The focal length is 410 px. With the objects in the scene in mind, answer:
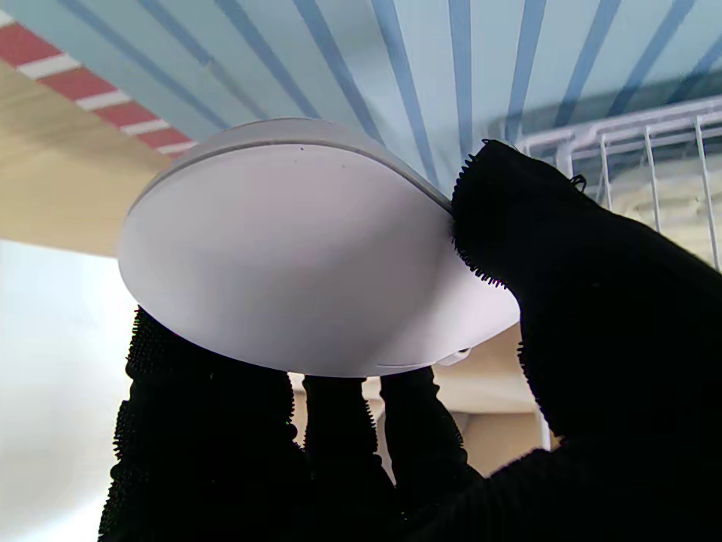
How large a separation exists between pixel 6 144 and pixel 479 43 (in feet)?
0.623

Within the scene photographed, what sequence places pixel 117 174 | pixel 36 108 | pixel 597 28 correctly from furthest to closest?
pixel 117 174, pixel 36 108, pixel 597 28

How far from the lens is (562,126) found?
0.154 meters

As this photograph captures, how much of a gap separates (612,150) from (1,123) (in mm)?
225

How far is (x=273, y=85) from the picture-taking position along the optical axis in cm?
13.1

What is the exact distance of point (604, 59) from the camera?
0.117 m

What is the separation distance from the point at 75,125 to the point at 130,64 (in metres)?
0.054

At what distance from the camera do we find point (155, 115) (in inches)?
5.87

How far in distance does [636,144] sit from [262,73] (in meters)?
0.128

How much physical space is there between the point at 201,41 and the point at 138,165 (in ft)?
0.343

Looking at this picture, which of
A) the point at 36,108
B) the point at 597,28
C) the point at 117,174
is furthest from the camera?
the point at 117,174

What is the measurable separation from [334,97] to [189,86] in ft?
0.150

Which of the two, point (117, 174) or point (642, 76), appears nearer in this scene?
point (642, 76)

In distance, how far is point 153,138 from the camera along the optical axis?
0.168 metres

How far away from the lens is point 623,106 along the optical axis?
0.462ft

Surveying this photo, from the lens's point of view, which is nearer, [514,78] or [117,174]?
[514,78]

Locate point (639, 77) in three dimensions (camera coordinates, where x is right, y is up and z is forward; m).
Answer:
(0.087, 0.060, 0.124)

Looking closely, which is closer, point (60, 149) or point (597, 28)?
point (597, 28)

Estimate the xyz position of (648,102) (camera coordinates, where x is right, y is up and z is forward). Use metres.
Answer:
(0.099, 0.058, 0.138)

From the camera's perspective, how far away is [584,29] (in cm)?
10.5

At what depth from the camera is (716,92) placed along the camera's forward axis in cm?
13.1

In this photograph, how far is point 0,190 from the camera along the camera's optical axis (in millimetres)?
229

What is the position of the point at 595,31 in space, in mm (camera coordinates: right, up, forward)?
(62, 63, 105)
